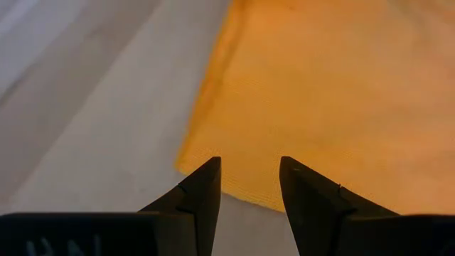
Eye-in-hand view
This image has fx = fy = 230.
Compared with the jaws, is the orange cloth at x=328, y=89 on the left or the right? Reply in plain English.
Relative to my fingers, the orange cloth is on my right.

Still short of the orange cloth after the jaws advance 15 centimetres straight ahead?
no

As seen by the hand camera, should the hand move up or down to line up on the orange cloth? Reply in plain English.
Going by the hand-eye camera, the hand must shift toward the orange cloth up.

